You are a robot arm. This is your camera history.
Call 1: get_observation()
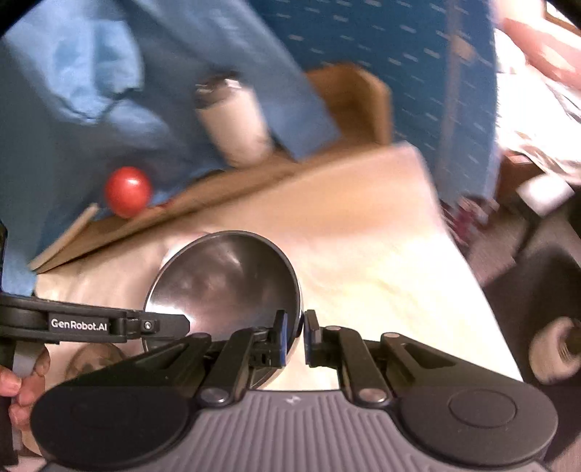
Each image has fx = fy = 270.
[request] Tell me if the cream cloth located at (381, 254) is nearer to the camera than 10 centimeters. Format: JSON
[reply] {"estimate": false}
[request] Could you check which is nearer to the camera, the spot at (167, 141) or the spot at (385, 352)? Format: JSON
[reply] {"estimate": "spot at (385, 352)"}
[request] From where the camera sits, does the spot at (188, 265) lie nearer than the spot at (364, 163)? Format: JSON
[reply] {"estimate": true}
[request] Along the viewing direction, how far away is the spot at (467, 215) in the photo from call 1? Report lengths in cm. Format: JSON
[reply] {"estimate_cm": 44.1}
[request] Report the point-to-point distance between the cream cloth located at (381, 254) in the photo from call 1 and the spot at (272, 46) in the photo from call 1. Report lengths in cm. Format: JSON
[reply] {"estimate_cm": 25.8}
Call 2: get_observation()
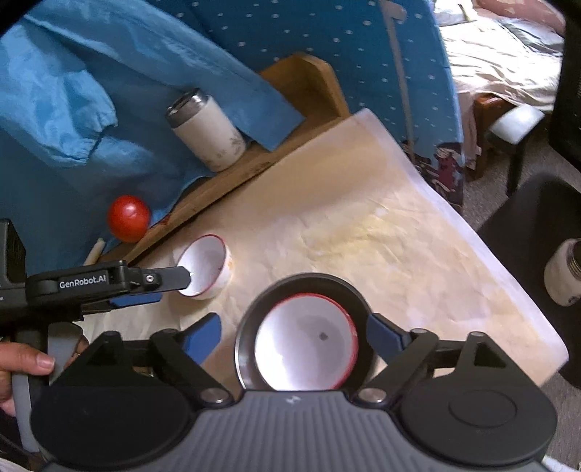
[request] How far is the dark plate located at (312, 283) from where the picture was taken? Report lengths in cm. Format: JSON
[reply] {"estimate_cm": 23.3}
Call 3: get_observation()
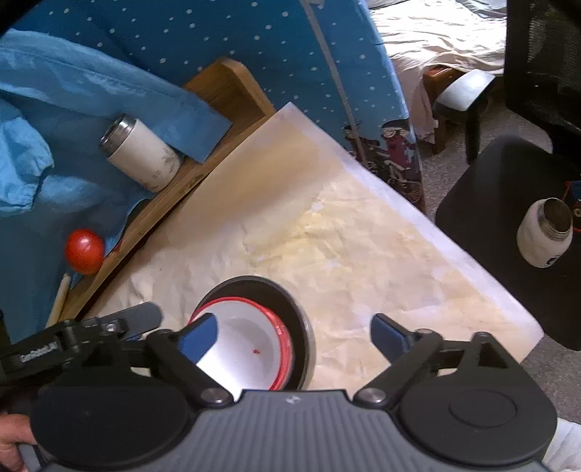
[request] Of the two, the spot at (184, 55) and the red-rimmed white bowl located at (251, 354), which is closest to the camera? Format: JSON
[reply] {"estimate": "red-rimmed white bowl located at (251, 354)"}
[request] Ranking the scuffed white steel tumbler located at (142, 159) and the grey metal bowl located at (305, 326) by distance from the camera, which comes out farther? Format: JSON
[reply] {"estimate": "scuffed white steel tumbler"}
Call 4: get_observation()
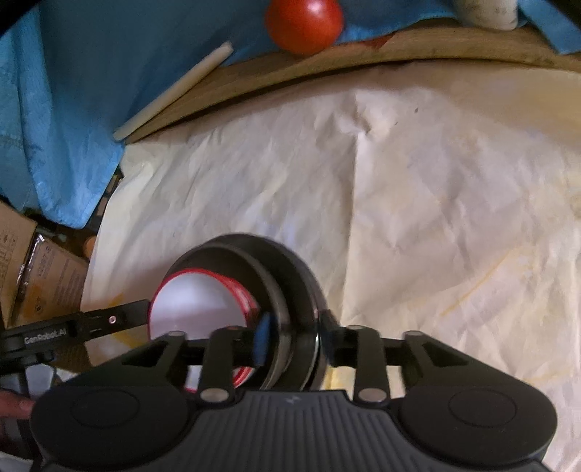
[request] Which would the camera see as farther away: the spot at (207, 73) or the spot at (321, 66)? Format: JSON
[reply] {"estimate": "spot at (207, 73)"}
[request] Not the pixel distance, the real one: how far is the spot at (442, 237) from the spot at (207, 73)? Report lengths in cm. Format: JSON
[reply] {"estimate_cm": 31.3}
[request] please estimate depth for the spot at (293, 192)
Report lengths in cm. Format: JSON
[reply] {"estimate_cm": 24.6}
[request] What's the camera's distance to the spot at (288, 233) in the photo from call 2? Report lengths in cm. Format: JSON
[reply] {"estimate_cm": 33.3}
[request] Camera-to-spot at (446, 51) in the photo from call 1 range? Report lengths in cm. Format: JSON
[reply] {"estimate_cm": 22.4}
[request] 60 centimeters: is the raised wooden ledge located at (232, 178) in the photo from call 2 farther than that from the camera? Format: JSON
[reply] {"estimate": false}
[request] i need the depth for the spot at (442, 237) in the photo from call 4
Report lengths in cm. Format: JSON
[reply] {"estimate_cm": 17.6}
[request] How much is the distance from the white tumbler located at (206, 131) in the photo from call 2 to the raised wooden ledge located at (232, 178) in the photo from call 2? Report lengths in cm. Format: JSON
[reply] {"estimate_cm": 7.1}
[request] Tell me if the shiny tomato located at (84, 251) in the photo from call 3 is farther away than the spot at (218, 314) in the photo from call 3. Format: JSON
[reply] {"estimate": true}
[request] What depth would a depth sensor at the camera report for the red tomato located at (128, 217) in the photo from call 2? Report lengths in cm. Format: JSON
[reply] {"estimate_cm": 33.5}
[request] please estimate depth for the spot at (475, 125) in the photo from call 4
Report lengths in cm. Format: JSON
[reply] {"estimate_cm": 18.0}
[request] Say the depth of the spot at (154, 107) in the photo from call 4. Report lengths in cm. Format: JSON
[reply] {"estimate_cm": 29.3}
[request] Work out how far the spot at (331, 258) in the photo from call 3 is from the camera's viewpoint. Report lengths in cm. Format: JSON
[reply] {"estimate_cm": 25.5}
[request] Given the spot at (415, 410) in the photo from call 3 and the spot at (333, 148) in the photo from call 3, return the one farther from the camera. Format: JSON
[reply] {"estimate": "spot at (333, 148) in the photo from call 3"}
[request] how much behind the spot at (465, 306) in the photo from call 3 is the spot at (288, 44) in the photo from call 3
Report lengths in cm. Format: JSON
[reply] {"estimate_cm": 11.6}
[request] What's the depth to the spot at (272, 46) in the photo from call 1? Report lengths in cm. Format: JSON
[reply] {"estimate_cm": 23.5}
